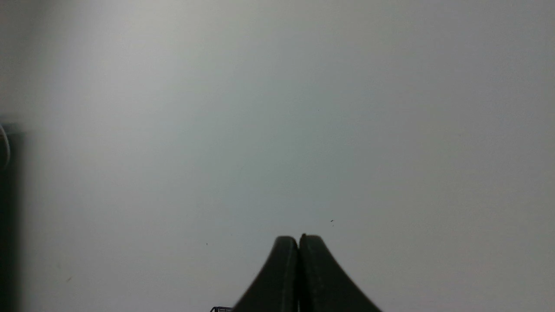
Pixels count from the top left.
How far from the camera would you say the point at x=343, y=40 is? (in metres) Leave out the unit.

0.328

How far from the camera would you say the point at x=460, y=85 is? (in metres) Leave out the unit.

0.314

How far from the camera would you say the point at x=439, y=80 is? (in metres) Leave out the unit.

0.316

How far from the camera would you say the point at x=115, y=187 is? (in metres) Leave out the unit.

0.342

How far from the camera would you say the point at x=196, y=28 is? (in metres) Leave out the unit.

0.344

How far from the camera would you say the point at x=263, y=87 is? (in metres) Leave out the unit.

0.333

What's the depth to the point at x=239, y=151? (in metres) Leave out the unit.

0.331

